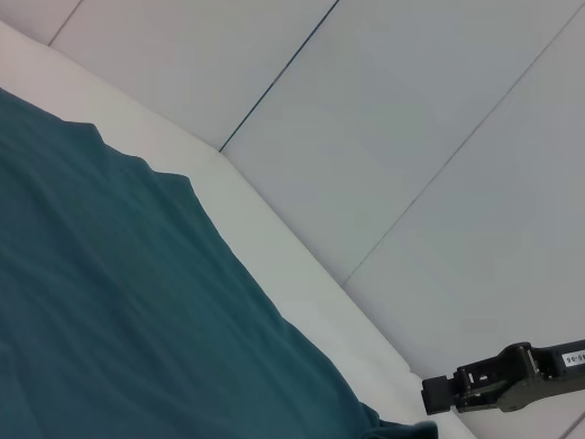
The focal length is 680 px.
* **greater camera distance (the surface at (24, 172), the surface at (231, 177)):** The surface at (231, 177).
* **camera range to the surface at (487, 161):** 38.2 inches.
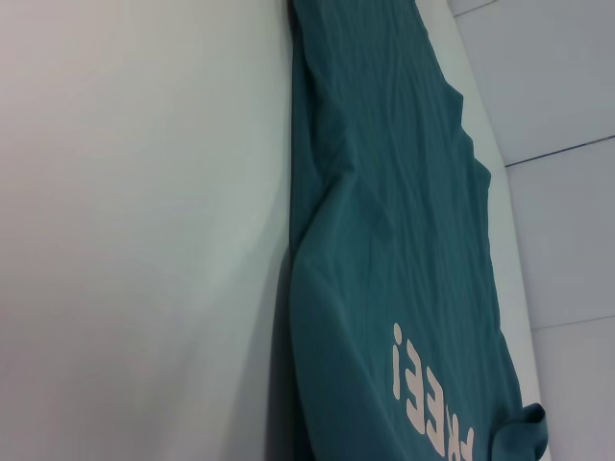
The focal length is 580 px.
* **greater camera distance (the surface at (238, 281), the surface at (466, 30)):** The surface at (466, 30).
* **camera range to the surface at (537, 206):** 45.5 inches.
